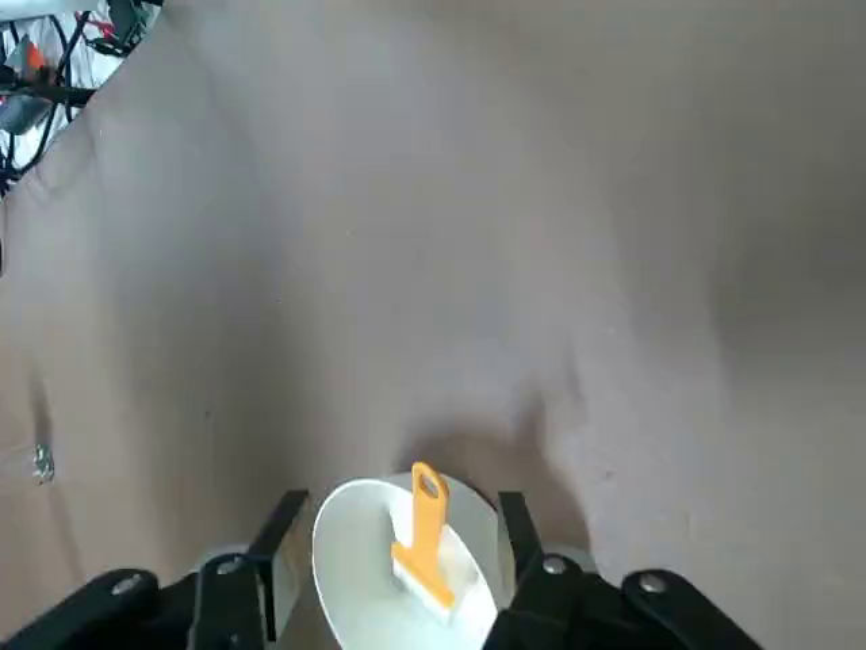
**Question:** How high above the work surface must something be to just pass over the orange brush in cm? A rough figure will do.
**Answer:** 5

